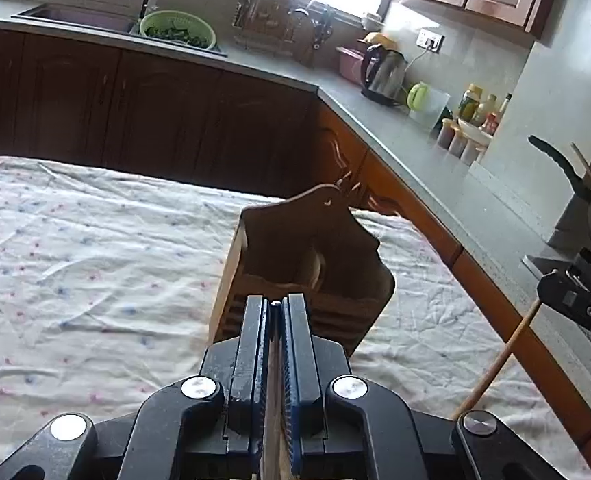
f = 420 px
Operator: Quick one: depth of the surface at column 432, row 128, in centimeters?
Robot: about 146.7 centimetres
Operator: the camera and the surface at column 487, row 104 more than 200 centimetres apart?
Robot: no
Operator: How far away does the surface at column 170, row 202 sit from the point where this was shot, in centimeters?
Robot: about 59.6 centimetres
